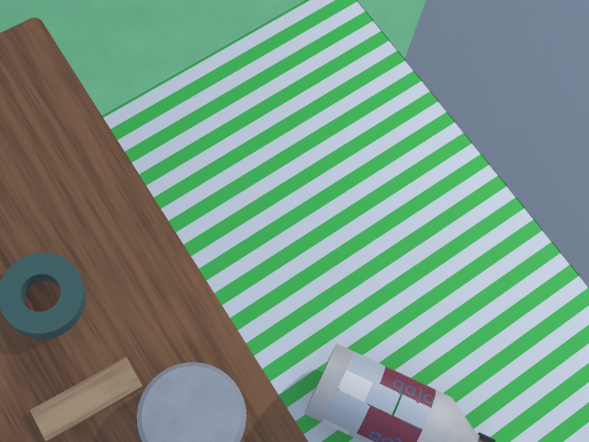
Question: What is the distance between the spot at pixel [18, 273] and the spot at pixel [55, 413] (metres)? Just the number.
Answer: 0.118

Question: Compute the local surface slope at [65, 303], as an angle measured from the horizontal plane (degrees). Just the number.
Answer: 0

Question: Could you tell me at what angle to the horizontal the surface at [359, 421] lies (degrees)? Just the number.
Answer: 47

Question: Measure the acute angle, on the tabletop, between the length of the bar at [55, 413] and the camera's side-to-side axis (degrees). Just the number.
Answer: 31

